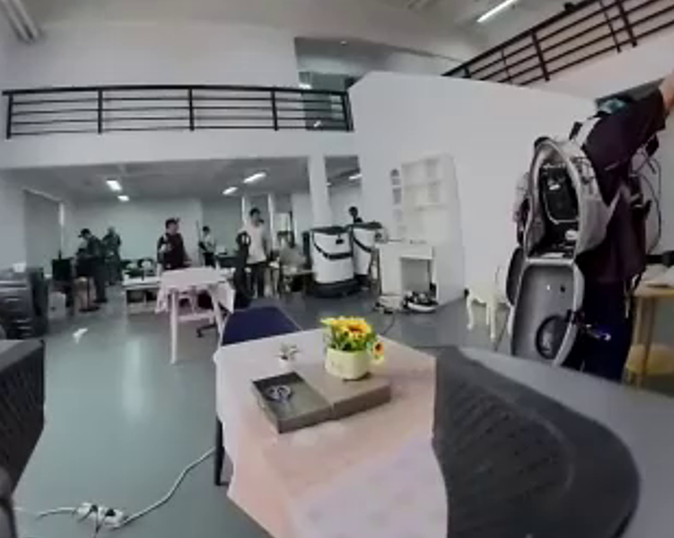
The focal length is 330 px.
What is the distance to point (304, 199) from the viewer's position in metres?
8.847

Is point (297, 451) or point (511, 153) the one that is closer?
point (297, 451)

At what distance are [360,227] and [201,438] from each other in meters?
4.093

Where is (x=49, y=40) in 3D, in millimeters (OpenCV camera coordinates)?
(-4340, -3483, 2966)

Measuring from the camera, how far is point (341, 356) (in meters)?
0.959

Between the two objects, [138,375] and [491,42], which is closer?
[138,375]

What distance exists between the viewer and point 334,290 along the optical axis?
5037mm

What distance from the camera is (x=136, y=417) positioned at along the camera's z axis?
6.237 feet

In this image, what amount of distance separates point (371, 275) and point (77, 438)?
4304 millimetres

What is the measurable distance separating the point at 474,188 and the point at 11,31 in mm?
7287

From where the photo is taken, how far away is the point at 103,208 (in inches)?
244.77

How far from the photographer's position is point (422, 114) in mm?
4460

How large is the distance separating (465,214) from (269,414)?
4.101m

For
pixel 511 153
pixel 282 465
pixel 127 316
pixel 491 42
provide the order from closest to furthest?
pixel 282 465 → pixel 511 153 → pixel 127 316 → pixel 491 42

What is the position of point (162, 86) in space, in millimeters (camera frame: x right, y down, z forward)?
(-2585, -2794, 4019)

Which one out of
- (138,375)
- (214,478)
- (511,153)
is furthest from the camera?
(511,153)

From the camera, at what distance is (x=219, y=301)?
2.874m

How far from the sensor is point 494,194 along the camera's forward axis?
13.031 feet

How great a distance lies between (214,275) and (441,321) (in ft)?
7.965

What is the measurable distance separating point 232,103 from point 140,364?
13.746 ft

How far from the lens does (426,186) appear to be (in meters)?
4.542

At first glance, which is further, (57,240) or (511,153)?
(57,240)

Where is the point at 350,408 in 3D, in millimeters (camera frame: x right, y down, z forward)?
(43, 353, 865)
